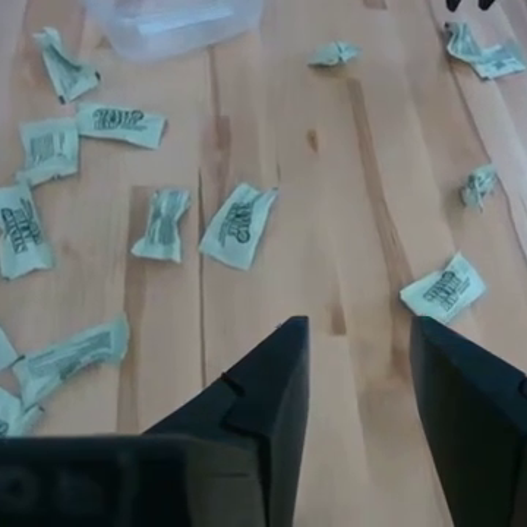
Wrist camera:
Give your best guess for how wide the pale green paper sweetener packet @ (447, 290) is. [centimetres] No need to be exact. Leave out the unit. -> 3
What's the distance from my viewpoint to the pale green paper sweetener packet @ (447, 290) in centimetres? No need to be exact. Leave out the unit. -> 32
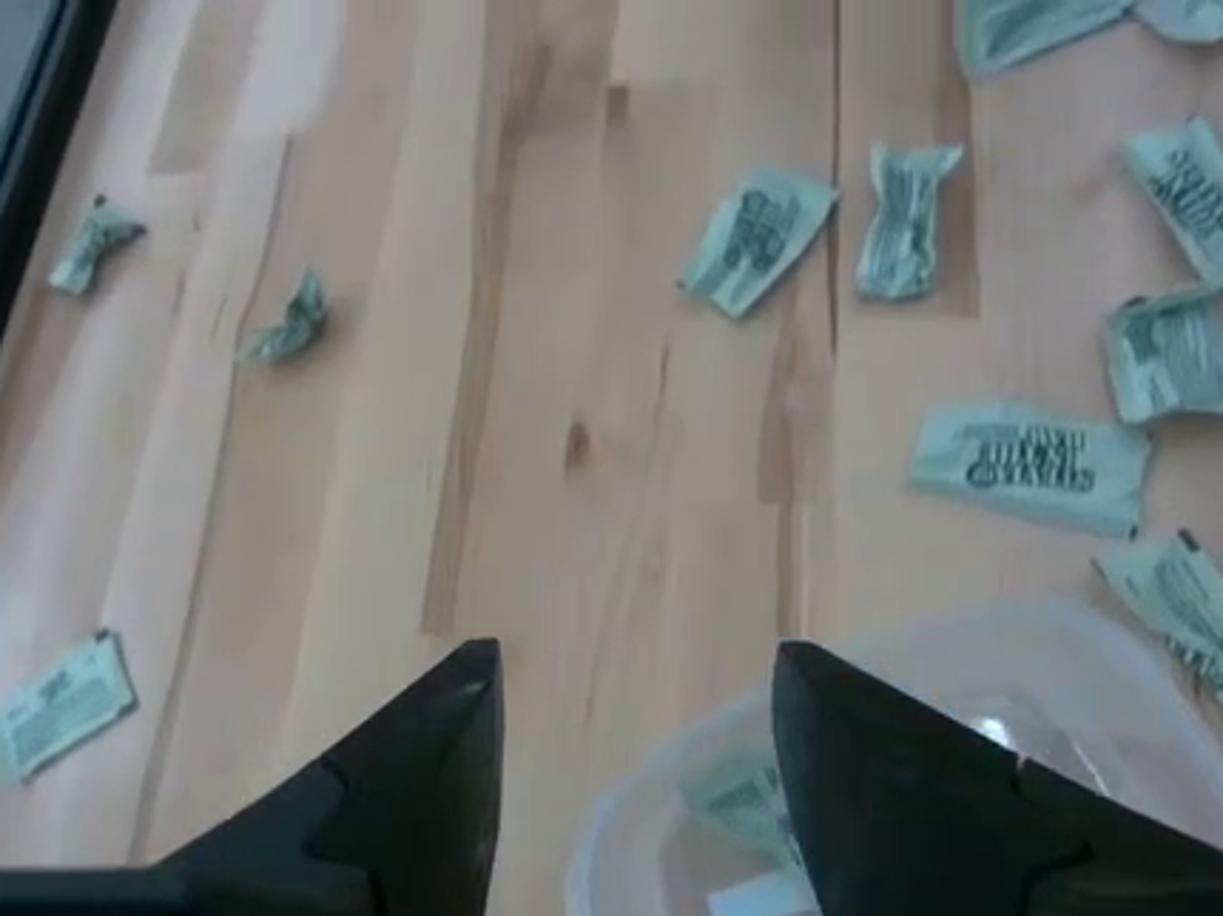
What's the distance from my viewpoint to the pale green paper sweetener packet @ (1019, 459) in centimetres? No need to be exact. Leave out the unit. -> 26
